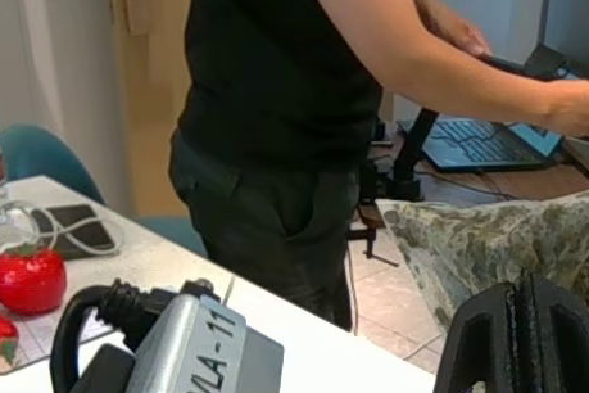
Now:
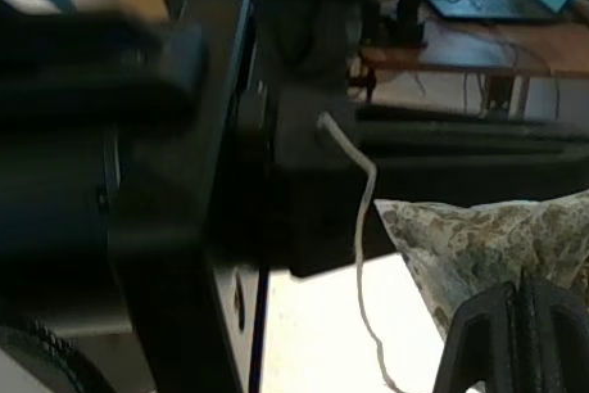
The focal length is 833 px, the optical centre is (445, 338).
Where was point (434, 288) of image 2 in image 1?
on the gripper
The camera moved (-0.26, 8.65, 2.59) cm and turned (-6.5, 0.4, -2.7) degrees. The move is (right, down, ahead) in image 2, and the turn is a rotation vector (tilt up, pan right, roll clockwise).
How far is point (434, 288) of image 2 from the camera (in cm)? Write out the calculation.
In image 1: it moves with the camera, so can't triangulate
Estimated depth ≈ 14.1 cm
